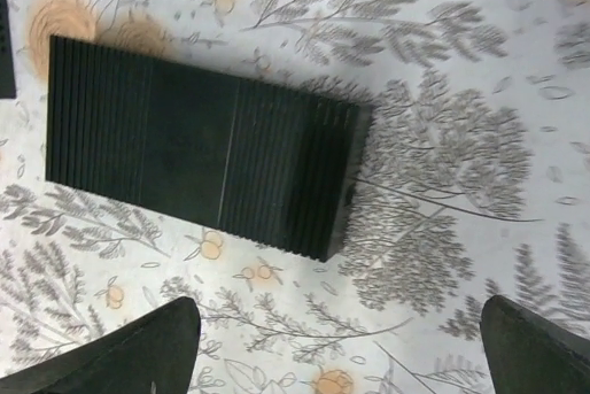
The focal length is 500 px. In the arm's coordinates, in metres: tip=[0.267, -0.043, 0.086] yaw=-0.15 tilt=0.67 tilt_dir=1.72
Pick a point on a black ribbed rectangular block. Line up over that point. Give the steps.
Black ribbed rectangular block: at (227, 151)
Going straight down, the gripper lands at: (382, 243)
Gap right in the image ~ -0.061 m
Gap up in the image ~ 0.043 m
Image right, in the arm's axes = (cos(yaw), sin(yaw)) = (cos(-0.15), sin(-0.15)) = (0.989, -0.149)
Image up, in the arm's axes = (-sin(yaw), cos(yaw)) = (0.149, 0.989)
Move = gap right * image right + gap up * image up = -0.061 * (0.989, -0.149) + 0.043 * (0.149, 0.989) = (-0.054, 0.052) m
Target = tip + move = (0.267, -0.043) + (-0.054, 0.052) = (0.213, 0.009) m
Distance to move = sqrt((-0.054)**2 + 0.052**2) = 0.075 m
Lined up to begin with (within 0.02 m)? 0.075 >= 0.02, so no
